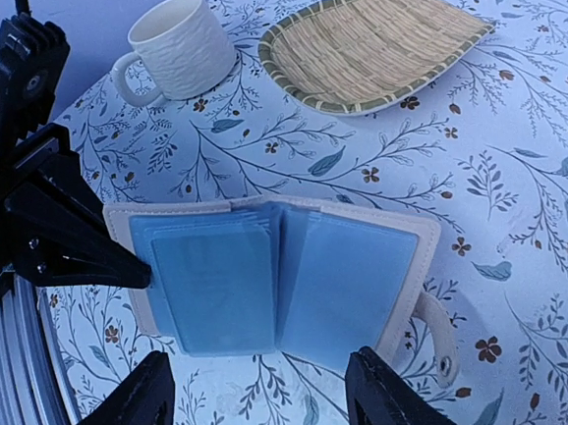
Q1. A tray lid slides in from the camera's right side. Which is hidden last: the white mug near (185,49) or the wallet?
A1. the white mug

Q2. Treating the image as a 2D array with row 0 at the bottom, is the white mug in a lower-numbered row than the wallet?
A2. no

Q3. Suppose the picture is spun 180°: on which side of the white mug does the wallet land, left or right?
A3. left

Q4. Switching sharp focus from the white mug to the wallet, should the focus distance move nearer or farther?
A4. nearer

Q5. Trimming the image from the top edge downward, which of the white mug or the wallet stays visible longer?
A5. the wallet

